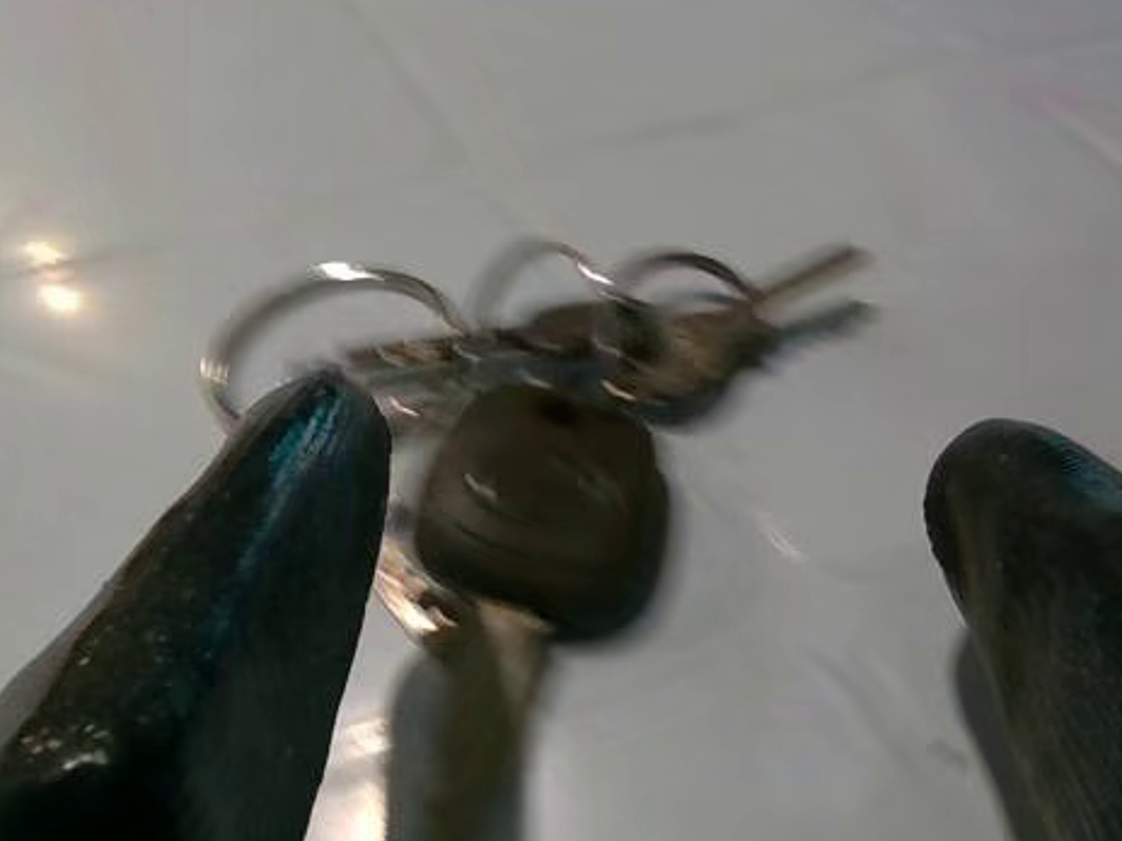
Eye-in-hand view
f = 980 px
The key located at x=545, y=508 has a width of 3 centimetres.
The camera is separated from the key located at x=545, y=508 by 13 centimetres.
